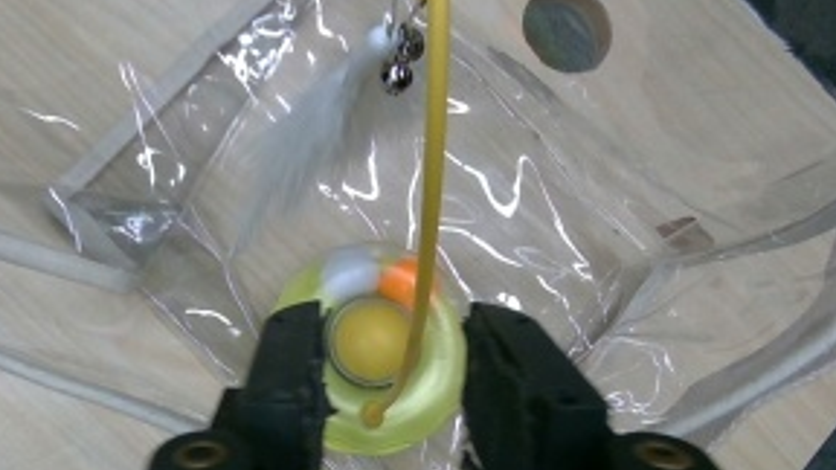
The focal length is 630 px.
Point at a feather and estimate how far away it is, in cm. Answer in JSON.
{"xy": [309, 143], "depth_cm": 30.8}
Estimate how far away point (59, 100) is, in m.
0.296
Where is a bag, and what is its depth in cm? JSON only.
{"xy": [166, 213], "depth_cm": 29.8}
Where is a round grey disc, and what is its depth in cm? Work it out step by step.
Location: (567, 27)
Opposite edges: (523, 27), (611, 27)
Span in the image = 611 - 523 = 88 px
True span: about 4.8 cm
Distance from the camera = focal length * true span / span in the image = 630 * 4.8 / 88 = 34.4 cm
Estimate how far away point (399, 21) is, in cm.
30.9
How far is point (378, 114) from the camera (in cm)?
31.1
